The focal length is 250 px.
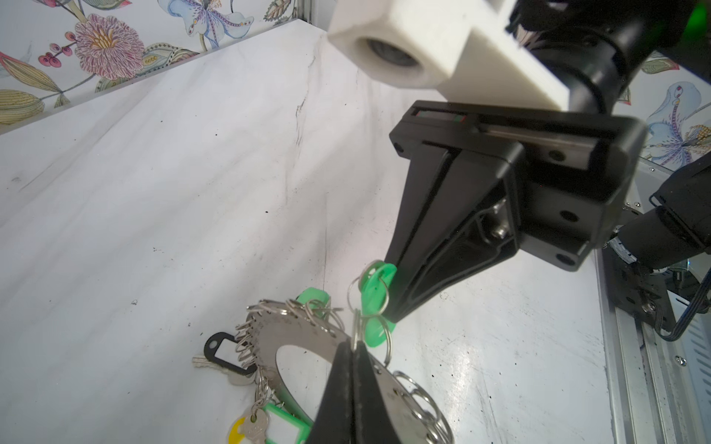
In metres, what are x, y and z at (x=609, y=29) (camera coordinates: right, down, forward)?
(0.123, -0.083, 0.119)

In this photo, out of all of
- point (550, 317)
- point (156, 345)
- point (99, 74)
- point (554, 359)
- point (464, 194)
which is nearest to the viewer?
point (464, 194)

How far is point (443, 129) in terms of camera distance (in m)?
0.123

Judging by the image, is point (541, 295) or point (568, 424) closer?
point (568, 424)

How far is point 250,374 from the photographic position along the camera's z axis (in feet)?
0.671

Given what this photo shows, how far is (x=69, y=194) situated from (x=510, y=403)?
48.3cm

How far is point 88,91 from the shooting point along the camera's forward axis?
1.234ft

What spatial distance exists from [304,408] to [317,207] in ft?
0.624

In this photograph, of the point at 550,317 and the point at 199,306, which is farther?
the point at 550,317

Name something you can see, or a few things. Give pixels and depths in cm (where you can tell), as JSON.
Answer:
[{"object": "black tag", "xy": [219, 352], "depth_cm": 21.0}, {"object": "green key tag", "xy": [374, 280], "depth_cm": 11.1}, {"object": "keyring", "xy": [276, 333]}]

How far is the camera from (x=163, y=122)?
1.144 ft

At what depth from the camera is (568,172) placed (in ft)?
0.329

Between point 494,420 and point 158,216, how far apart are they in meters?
0.376

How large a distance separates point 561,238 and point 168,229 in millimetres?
326

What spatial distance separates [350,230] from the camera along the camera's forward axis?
0.300 meters

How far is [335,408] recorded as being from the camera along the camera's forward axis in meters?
0.065

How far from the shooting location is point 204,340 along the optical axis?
21.3 centimetres

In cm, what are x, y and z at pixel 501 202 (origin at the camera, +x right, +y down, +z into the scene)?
(6.4, -0.5, 10.6)
